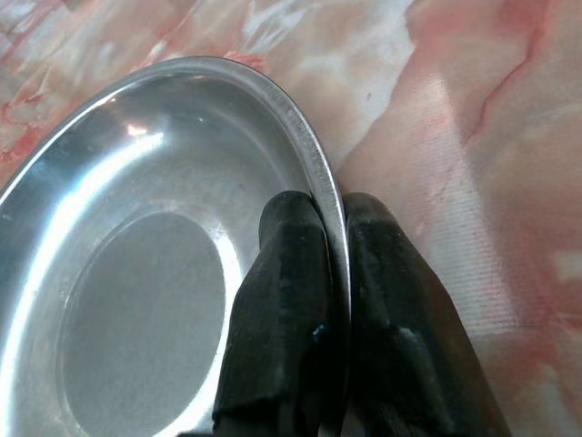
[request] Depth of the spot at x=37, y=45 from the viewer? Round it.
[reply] The range from the camera to the spot at x=37, y=45 is 15 inches.
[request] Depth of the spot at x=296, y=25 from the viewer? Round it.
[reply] The range from the camera to the spot at x=296, y=25 is 7 inches.
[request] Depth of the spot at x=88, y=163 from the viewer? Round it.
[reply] The range from the camera to the spot at x=88, y=163 is 7 inches.
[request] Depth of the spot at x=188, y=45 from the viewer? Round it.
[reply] The range from the camera to the spot at x=188, y=45 is 9 inches.
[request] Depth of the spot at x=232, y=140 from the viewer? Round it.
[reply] The range from the camera to the spot at x=232, y=140 is 6 inches.
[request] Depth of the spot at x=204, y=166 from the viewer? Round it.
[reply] The range from the camera to the spot at x=204, y=166 is 6 inches.
